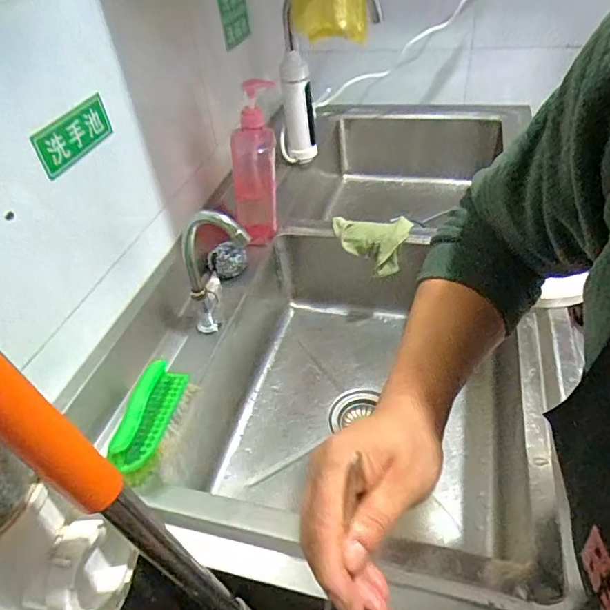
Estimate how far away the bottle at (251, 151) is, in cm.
83.1
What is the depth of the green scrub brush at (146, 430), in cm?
58.3
